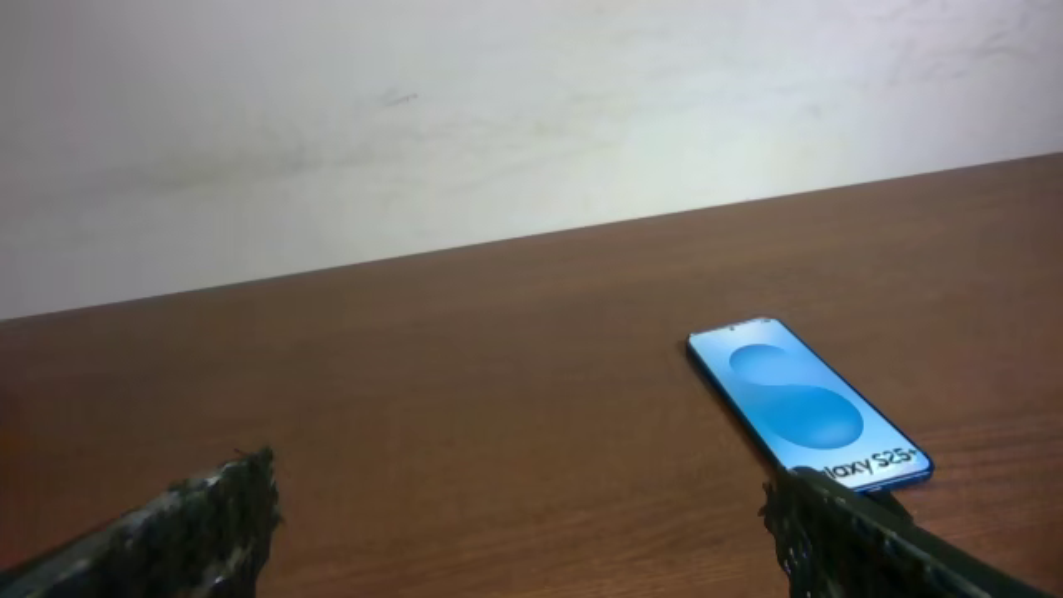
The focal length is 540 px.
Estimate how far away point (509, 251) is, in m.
0.60
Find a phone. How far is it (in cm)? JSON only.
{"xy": [818, 426], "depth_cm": 31.6}
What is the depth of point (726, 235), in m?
0.57
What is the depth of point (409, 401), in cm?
39.5
